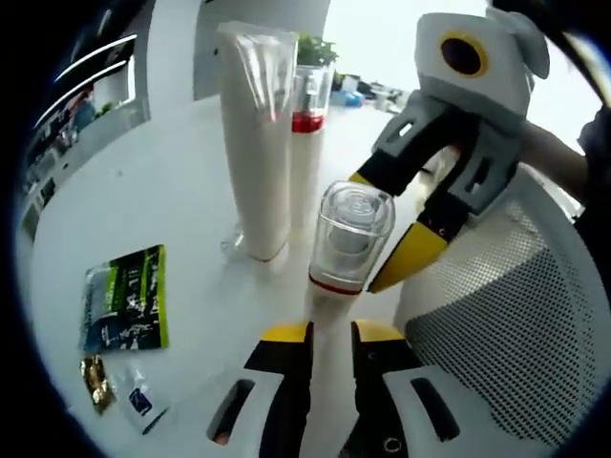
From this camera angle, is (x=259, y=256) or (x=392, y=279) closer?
(x=392, y=279)

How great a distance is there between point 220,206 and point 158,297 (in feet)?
0.449

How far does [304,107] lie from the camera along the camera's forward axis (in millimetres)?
116

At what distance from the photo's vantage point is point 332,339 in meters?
0.150

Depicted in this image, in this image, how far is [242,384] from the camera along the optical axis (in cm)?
5.1

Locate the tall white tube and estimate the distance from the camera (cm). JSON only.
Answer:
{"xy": [256, 143], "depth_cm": 8.4}

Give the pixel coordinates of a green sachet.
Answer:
(125, 299)

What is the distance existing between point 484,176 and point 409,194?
237mm

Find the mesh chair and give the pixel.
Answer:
[506, 315]

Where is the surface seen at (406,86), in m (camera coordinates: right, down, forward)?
(0.858, -1.575, 1.588)

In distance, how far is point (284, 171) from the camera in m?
0.117

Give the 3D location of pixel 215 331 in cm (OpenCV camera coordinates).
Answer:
(-9.1, 8.0, 13.6)

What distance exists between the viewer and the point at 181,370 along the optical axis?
0.105 m

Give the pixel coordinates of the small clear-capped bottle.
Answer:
[346,256]

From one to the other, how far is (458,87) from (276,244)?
16.2 centimetres

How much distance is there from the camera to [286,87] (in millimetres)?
87

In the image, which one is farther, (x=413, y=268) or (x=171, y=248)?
(x=171, y=248)

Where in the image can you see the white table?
(143,200)

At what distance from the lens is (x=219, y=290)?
162 millimetres

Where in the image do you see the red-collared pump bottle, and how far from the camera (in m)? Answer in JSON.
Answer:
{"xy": [307, 124], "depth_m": 0.121}

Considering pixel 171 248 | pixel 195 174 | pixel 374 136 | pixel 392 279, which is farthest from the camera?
pixel 374 136

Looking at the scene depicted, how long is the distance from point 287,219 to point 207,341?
122mm

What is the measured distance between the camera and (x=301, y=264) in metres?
0.195
